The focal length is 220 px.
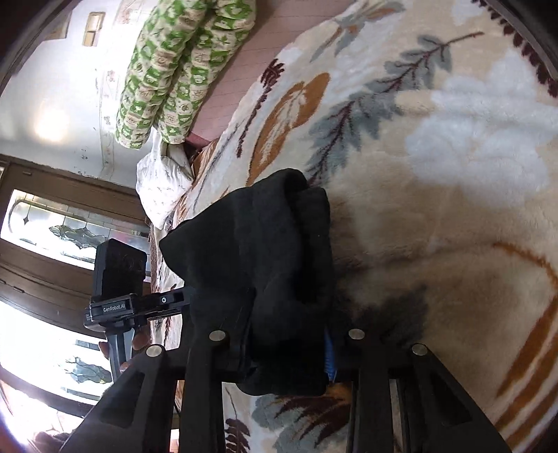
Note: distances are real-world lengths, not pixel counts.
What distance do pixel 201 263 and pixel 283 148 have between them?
0.473 feet

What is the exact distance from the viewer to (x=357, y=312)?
10.7 centimetres

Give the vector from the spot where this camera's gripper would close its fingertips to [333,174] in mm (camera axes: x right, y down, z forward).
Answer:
(34, -84, 20)

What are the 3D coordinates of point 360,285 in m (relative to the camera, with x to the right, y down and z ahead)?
(0.041, 0.025, 0.110)

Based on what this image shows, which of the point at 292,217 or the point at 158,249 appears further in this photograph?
the point at 158,249

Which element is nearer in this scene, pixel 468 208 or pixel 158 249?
pixel 468 208

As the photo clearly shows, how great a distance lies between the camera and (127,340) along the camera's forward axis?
188 mm

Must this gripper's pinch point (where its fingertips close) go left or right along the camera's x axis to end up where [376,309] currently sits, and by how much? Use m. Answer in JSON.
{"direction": "right", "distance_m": 0.046}

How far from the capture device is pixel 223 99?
1.357 feet

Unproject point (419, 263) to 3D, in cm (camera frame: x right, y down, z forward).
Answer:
(6.3, 1.1, 8.6)

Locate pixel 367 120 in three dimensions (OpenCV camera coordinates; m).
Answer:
(0.058, -0.084, 0.127)

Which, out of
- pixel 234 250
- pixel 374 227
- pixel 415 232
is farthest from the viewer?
pixel 234 250

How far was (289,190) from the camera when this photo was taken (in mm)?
126

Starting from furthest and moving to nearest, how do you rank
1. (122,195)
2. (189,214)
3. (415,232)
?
(122,195) > (189,214) > (415,232)

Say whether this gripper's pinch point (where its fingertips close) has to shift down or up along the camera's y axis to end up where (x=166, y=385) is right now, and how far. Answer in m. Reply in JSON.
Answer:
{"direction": "down", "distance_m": 0.017}

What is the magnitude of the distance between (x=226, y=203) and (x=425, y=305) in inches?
5.36

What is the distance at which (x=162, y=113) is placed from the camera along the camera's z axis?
0.394 metres

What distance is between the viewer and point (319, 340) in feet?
0.302

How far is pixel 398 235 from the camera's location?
0.098m

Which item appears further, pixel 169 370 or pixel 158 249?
pixel 158 249

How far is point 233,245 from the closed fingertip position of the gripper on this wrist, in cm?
5.0

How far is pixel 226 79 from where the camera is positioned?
1.186 feet

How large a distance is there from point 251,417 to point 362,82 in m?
0.316

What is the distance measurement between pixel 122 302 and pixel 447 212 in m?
0.254

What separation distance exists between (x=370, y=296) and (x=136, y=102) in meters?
0.510

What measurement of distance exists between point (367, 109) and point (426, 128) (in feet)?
0.169

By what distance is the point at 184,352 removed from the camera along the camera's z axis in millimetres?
72
